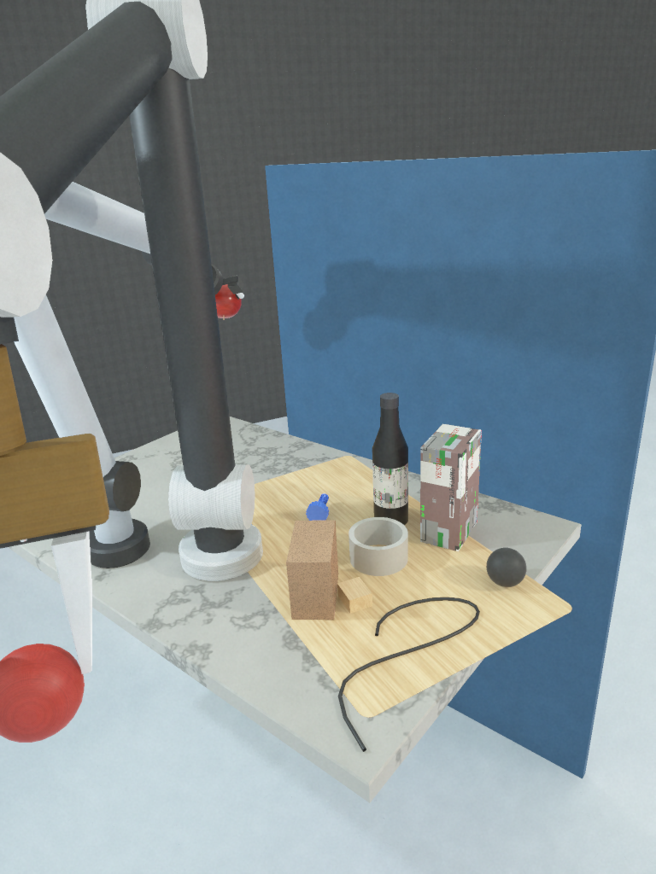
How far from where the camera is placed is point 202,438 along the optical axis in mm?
907

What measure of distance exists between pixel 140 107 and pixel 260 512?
673mm

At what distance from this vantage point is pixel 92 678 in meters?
2.008

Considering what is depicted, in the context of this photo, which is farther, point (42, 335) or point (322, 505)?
point (322, 505)

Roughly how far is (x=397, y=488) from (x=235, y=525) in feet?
0.912

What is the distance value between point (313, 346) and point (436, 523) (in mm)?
790

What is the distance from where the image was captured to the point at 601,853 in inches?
56.69

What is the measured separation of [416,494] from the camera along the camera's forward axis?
1.185 m

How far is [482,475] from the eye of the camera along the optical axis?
1473 mm

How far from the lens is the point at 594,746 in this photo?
169.0 centimetres

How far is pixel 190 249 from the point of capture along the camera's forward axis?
2.666 feet

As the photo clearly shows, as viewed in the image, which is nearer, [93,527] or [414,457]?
[93,527]

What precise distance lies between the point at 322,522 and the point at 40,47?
2.852m

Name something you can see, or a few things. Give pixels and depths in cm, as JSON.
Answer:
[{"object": "bolt", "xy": [318, 509], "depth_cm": 109.6}, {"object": "ball", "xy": [506, 567], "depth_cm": 89.7}]

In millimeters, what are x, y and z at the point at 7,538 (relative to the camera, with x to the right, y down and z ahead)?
(-225, 72, 444)

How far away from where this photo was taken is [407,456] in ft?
3.426

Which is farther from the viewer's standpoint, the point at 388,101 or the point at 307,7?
the point at 388,101

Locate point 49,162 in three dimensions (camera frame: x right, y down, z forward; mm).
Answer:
(-210, -207, 477)
